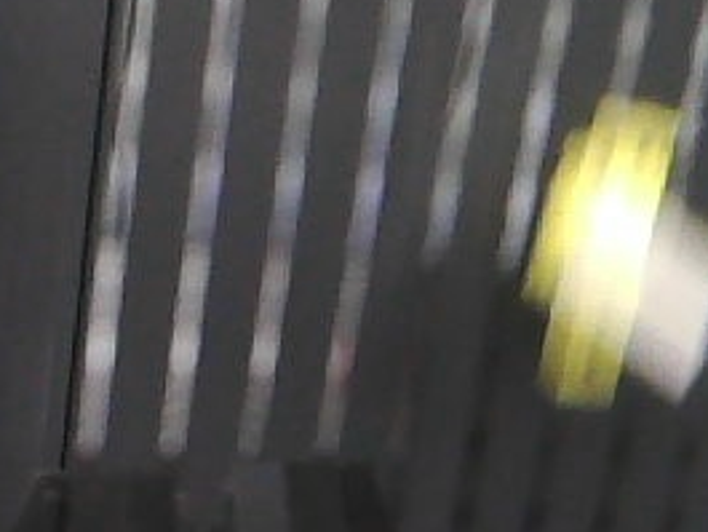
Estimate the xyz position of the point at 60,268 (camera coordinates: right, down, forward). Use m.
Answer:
(-0.053, 0.001, 0.232)

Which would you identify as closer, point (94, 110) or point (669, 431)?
point (94, 110)

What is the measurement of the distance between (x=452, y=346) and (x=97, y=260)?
0.07 metres

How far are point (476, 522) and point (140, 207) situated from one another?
99mm

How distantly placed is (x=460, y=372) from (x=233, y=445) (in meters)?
0.05

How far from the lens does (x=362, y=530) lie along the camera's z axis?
0.10m

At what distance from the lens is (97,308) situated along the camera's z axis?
237 millimetres

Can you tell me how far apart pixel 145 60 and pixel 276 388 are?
2.71 inches

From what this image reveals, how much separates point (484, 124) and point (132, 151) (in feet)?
0.22

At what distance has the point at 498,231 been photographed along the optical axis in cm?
25.9

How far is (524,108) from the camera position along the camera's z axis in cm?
25.4

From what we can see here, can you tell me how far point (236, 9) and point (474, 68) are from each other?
47mm

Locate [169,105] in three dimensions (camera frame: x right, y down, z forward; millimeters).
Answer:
(-33, -28, 231)

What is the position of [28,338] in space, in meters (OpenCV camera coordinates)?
(-0.059, 0.013, 0.234)

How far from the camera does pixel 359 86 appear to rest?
0.24 metres

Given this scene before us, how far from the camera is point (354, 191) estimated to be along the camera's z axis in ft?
0.81

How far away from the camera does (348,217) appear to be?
0.25 meters

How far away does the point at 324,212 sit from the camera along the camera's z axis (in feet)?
0.81

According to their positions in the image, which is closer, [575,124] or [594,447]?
[575,124]

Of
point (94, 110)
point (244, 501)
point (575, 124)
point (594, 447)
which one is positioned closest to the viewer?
point (244, 501)

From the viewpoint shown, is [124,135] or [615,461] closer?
[124,135]

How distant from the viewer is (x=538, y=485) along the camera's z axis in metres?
0.28

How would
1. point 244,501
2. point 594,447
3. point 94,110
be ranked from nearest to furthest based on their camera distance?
point 244,501
point 94,110
point 594,447
